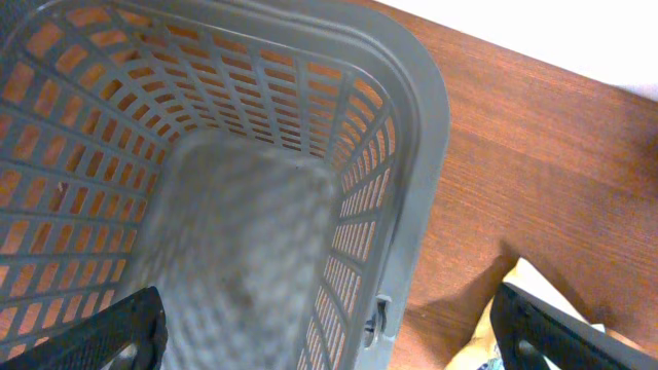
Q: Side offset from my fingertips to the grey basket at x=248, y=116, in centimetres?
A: left by 8.8 cm
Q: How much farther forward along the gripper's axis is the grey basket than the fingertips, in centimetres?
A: about 28.4 cm
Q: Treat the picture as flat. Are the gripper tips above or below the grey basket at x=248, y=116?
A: below
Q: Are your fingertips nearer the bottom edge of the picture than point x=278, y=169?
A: yes
